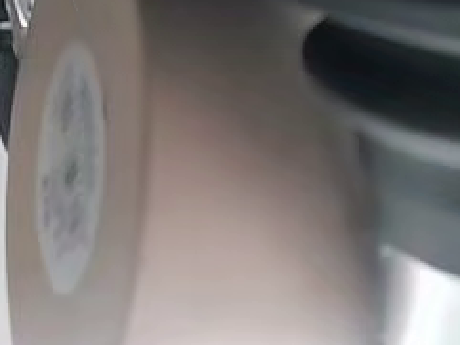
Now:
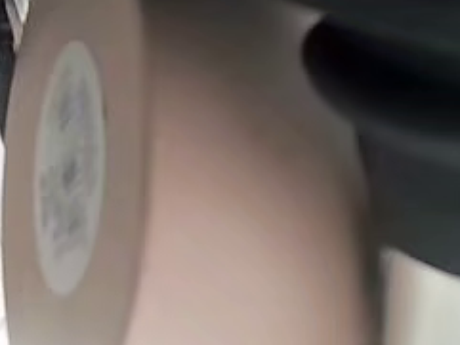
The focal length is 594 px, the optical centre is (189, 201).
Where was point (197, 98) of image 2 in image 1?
moved
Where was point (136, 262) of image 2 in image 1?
moved
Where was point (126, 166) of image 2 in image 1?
moved
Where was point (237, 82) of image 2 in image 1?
moved
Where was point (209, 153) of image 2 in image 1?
moved
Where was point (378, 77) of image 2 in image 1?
on the gripper
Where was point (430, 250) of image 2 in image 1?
on the gripper
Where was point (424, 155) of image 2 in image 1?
on the gripper
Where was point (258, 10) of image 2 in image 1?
on the gripper
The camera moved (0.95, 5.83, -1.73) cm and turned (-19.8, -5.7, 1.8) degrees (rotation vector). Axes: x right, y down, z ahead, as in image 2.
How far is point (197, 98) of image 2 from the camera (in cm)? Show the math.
In image 1: it moved, so can't triangulate
Depth ≈ 7.3 cm
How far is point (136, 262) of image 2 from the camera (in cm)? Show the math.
In image 1: it moved, so can't triangulate
Depth ≈ 7.2 cm
